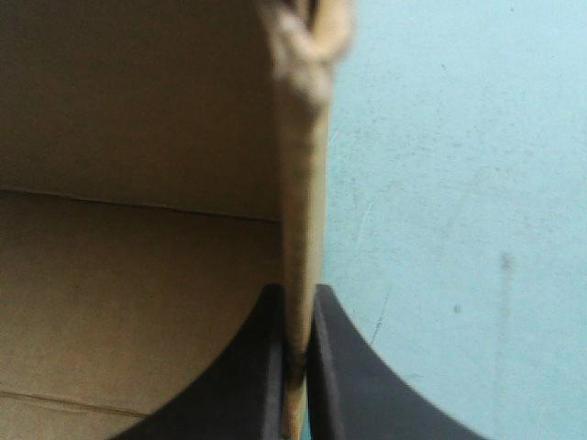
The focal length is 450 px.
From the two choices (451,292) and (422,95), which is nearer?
(451,292)

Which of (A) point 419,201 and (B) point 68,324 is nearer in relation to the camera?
(B) point 68,324

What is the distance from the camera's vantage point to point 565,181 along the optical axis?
25.5 centimetres

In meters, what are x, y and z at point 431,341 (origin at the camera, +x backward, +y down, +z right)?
(-0.205, 0.064, 0.063)

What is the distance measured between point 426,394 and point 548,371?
0.055 m

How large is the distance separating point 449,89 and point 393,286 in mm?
146

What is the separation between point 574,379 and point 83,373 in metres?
0.210

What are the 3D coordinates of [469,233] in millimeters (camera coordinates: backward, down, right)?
(-236, 18, 92)

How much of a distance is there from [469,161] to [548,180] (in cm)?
4.3

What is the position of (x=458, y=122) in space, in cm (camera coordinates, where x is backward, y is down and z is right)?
(-28.0, -4.7, 10.2)

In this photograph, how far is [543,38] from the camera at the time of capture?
324mm

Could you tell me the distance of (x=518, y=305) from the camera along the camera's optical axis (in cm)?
21.4

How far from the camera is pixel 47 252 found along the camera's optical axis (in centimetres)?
22.5

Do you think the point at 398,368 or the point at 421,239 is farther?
the point at 421,239

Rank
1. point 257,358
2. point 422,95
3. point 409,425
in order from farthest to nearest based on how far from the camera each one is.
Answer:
1. point 422,95
2. point 257,358
3. point 409,425

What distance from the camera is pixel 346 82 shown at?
0.984 ft

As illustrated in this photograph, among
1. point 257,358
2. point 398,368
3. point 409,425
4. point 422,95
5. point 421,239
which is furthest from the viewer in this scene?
point 422,95

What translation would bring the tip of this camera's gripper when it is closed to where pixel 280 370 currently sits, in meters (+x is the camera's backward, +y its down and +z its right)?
(0.042, -0.002, -0.003)

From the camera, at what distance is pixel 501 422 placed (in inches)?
7.36

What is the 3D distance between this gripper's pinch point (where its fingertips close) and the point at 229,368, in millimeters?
45

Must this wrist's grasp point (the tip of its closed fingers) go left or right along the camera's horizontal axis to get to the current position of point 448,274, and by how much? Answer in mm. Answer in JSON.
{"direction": "right", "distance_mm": 75}

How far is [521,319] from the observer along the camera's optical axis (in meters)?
0.211

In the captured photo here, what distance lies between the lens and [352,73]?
304 mm

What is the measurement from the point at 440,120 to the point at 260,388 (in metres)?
0.242

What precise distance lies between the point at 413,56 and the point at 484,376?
0.689 ft

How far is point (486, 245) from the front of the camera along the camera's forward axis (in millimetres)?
232

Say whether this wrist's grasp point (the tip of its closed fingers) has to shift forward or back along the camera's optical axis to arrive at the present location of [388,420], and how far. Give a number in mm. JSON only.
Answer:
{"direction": "back", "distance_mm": 58}
